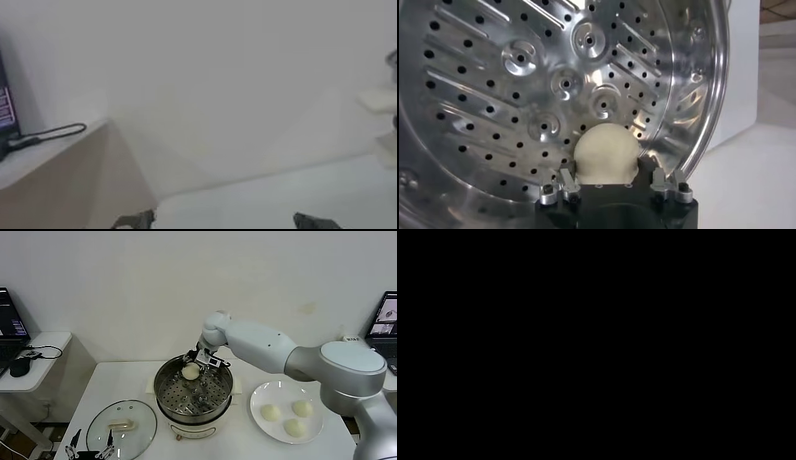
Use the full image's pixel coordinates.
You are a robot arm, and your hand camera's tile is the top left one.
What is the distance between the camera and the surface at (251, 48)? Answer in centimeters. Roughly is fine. 68 centimeters
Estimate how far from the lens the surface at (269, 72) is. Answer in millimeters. 687 millimeters
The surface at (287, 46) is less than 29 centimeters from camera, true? No
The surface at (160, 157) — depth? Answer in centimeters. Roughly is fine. 77 centimeters
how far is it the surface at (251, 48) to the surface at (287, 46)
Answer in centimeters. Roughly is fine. 7 centimeters
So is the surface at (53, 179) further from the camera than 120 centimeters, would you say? No
